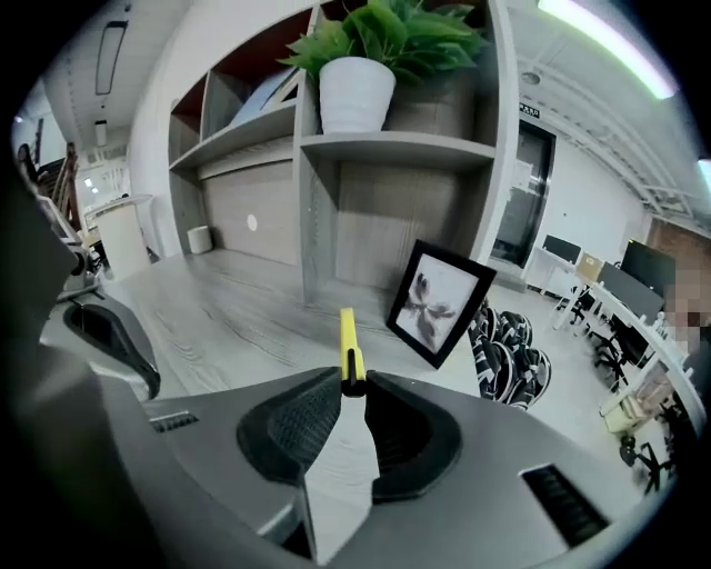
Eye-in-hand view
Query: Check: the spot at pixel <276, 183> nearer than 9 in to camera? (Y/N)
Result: N.
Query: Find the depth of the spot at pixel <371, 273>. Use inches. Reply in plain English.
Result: Depth: 15.2 in.
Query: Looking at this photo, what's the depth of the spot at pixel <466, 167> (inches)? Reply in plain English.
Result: That's 7.2 in.
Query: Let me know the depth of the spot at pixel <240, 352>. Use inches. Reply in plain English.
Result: I'd say 8.0 in.
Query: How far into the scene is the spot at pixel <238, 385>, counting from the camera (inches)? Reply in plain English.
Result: Its depth is about 6.4 in.
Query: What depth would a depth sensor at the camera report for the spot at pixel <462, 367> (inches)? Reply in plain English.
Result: It's roughly 8.3 in from the lens.
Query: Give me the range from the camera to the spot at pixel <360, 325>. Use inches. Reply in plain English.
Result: The camera is 11.0 in from the spot at pixel <360, 325>.
